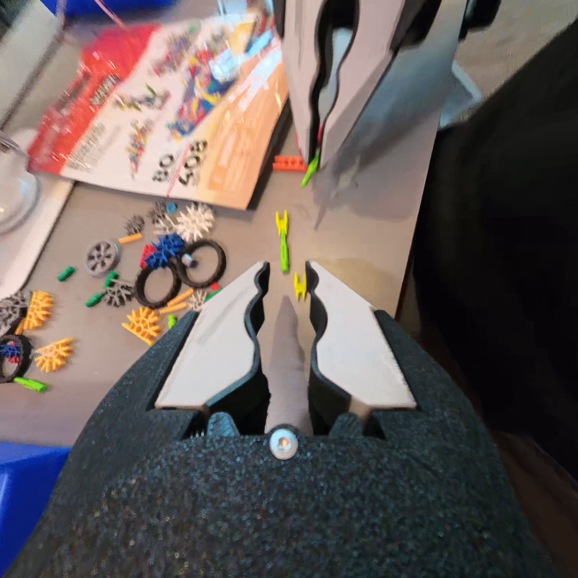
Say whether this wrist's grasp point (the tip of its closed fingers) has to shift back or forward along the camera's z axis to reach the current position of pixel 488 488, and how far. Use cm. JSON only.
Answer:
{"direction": "back", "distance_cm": 10.4}

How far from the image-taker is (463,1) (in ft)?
0.72

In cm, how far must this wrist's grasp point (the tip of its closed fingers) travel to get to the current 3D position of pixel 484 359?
15.0

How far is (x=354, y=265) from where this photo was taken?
0.18 metres

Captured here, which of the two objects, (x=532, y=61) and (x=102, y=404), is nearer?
(x=102, y=404)

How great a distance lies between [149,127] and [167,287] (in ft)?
0.64

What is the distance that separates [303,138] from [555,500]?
1.039 ft

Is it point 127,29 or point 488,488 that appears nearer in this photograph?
point 488,488

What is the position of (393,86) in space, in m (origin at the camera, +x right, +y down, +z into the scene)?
(0.092, -0.178, 0.213)

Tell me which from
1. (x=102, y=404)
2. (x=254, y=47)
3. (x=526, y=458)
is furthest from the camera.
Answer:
(x=254, y=47)

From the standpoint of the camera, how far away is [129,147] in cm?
26.8

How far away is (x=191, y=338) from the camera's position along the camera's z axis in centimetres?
8.2

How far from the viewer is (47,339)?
0.23 m

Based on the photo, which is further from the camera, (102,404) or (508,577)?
(102,404)

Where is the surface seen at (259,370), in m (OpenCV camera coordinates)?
(-0.009, 0.025, 0.073)

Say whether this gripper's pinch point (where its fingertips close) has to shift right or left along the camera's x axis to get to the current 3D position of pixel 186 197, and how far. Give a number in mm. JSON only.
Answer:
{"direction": "left", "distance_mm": 91}

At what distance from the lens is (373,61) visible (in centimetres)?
12.5

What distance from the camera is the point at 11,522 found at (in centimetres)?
14.0

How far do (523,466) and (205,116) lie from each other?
0.41 m

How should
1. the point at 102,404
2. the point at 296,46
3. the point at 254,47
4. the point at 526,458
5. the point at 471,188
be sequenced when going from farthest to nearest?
the point at 254,47, the point at 526,458, the point at 471,188, the point at 296,46, the point at 102,404

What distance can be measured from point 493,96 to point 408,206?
0.10m

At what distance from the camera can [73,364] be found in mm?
216

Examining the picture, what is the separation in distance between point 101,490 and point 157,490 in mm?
14

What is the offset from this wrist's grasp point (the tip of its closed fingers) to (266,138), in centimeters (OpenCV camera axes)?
(-1.9, -11.3, 5.5)

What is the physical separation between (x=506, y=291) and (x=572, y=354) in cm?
4.1

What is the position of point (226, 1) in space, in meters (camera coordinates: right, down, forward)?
(-0.080, -0.367, 0.309)

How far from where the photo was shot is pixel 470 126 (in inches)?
7.27
